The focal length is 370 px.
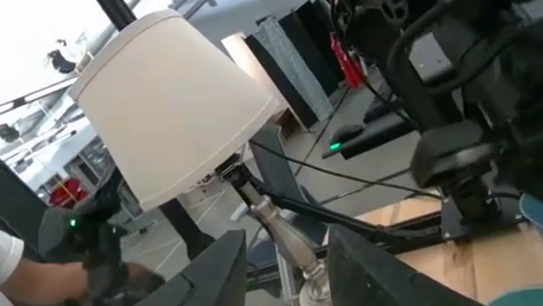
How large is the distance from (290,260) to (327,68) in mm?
5614

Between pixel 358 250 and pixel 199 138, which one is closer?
pixel 358 250

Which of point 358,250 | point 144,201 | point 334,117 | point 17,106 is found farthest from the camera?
point 334,117

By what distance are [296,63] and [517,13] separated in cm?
548.7

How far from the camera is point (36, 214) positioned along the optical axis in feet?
7.84

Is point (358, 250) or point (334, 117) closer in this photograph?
point (358, 250)

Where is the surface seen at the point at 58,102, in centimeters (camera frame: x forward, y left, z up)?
(478.3, 279.8, 65.4)

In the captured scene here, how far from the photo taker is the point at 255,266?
0.96 metres

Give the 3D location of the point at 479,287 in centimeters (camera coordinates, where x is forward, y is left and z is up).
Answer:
(53.4, -29.8, -19.3)

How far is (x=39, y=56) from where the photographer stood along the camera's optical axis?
436.5cm

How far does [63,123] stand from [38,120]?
29.0 cm

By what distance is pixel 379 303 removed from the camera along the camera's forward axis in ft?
0.23

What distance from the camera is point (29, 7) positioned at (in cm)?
373.1

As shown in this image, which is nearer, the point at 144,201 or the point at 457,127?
the point at 457,127

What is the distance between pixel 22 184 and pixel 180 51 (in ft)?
8.35

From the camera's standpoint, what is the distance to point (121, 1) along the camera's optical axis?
0.69 m

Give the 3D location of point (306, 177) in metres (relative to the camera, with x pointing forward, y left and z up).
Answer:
(3.980, -0.367, -0.269)

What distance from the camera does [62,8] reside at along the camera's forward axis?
4.15 metres

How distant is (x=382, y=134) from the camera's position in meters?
1.17

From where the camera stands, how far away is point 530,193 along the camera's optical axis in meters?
0.25

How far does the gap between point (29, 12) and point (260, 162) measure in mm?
3323

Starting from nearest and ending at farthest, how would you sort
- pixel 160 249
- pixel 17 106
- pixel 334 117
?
pixel 17 106, pixel 160 249, pixel 334 117

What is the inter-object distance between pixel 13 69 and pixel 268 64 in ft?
10.46
